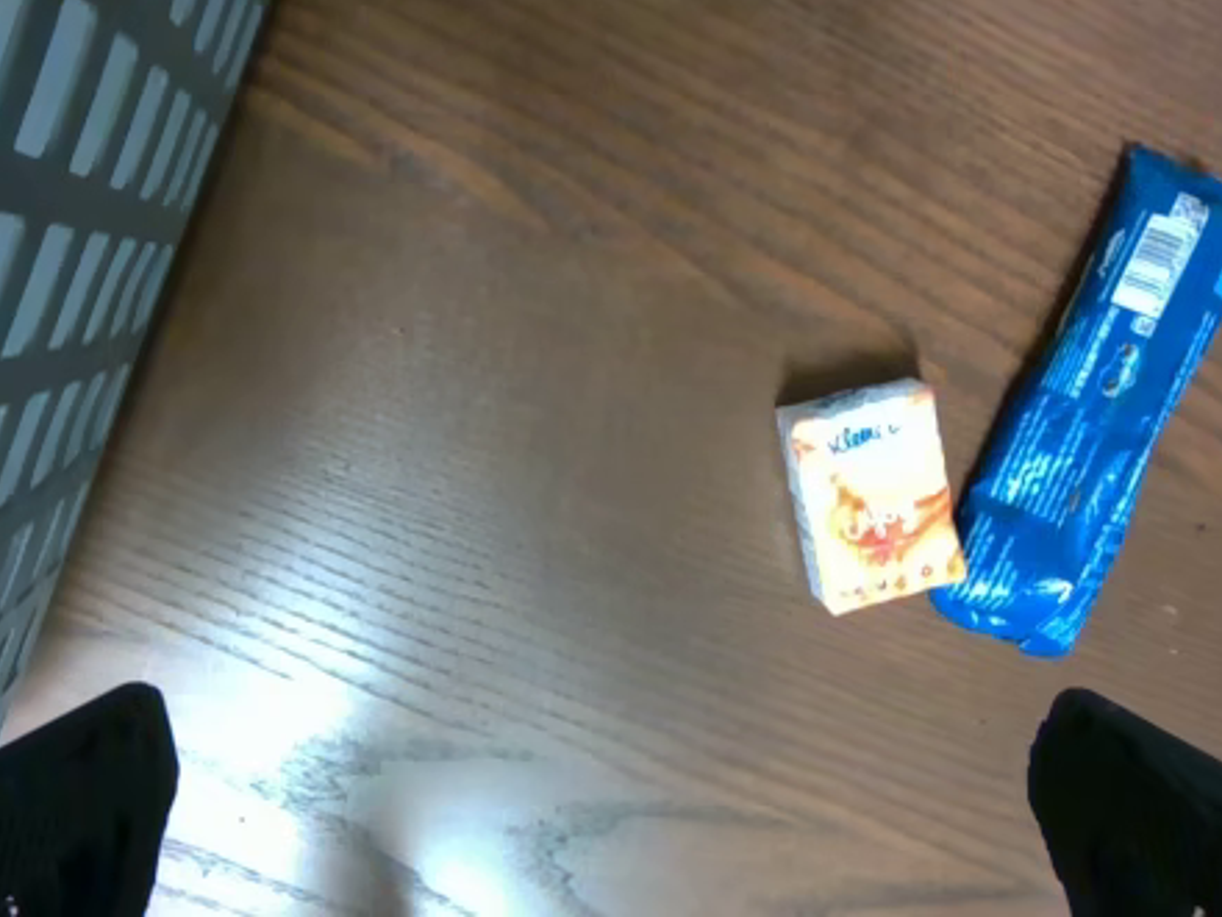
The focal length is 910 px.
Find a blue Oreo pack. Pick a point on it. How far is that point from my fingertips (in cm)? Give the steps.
Where the fingertips would meet: pixel (588, 739), depth ≈ 9.5 cm
Blue Oreo pack: pixel (1045, 512), depth ≈ 33.0 cm
Ahead = object depth - fingertip depth = 33.0 - 9.5 = 23.5 cm
Right of the fingertips ≈ 16.6 cm
Down from the fingertips ≈ 0.0 cm
Distance = √(ahead² + right² + down²) = √(23.5² + 16.6² + 0.0²) = 28.8 cm
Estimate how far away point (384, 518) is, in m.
0.323
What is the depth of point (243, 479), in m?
0.316
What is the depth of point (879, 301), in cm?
33.9
